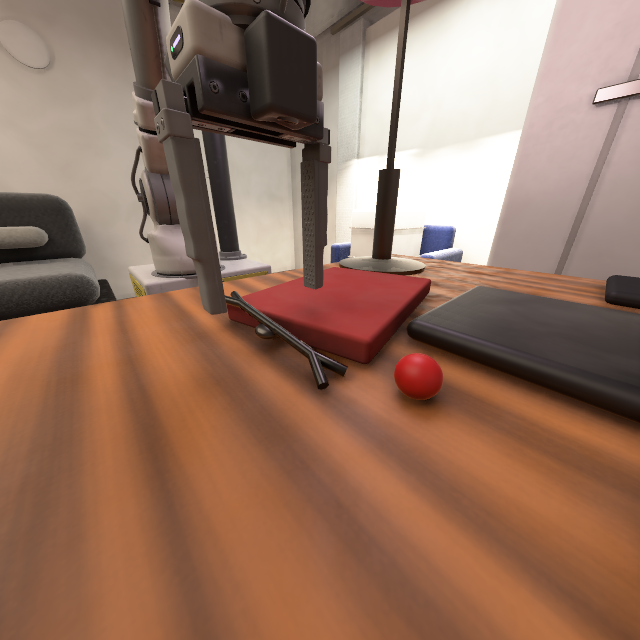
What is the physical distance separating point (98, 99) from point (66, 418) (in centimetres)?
343.2

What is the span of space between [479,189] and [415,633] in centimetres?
255.9

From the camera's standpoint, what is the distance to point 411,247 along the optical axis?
2134 mm

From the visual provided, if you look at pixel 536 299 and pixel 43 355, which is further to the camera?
pixel 536 299

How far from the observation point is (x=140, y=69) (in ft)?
1.175

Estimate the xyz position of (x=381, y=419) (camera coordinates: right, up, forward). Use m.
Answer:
(0.034, -0.055, 0.136)

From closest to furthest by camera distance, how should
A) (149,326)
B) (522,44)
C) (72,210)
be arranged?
(149,326)
(522,44)
(72,210)

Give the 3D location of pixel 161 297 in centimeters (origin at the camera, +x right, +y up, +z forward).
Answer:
(-21.6, 3.1, 33.5)

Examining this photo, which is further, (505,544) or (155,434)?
(155,434)

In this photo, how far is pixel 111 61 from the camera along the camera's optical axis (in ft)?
7.177

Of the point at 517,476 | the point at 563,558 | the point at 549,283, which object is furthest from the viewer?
the point at 549,283

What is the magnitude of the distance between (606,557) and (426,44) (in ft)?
10.120

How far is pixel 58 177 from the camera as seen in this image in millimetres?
2177

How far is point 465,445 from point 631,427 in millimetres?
95

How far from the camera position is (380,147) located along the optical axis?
8.159 feet

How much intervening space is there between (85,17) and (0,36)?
0.628 m

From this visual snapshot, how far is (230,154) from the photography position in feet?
9.973

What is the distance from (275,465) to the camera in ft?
0.364

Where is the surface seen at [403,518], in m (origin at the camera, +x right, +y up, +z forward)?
(0.031, -0.074, 0.091)

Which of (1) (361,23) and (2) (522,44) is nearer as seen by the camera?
(2) (522,44)

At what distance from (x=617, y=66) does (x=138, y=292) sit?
1473 mm

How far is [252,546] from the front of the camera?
84 mm

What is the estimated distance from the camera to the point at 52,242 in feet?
6.579
